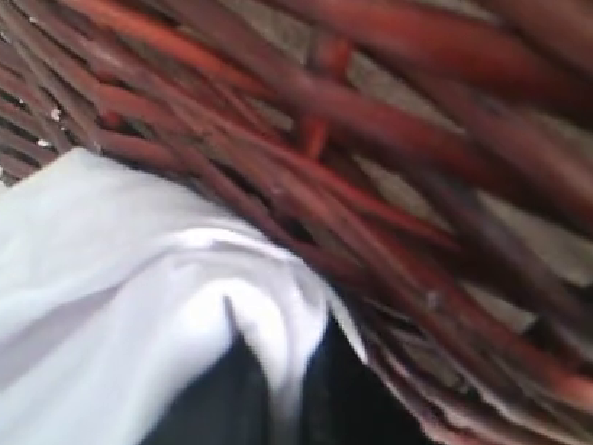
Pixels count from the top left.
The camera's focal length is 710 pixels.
| camera depth of the surface at (296, 386) | 0.092 m |
| camera-to-surface at (234, 389) distance | 0.088 m |
| nearest pick (the surface at (289, 351), the surface at (176, 435)) | The surface at (176, 435) |
| the surface at (342, 360) distance from viewpoint | 0.096 m |
| the surface at (283, 354) to the surface at (312, 366) straight line | 0.005 m |
| estimated depth of the surface at (312, 366) | 0.095 m |
| dist the surface at (289, 351) to the surface at (234, 389) | 0.013 m |
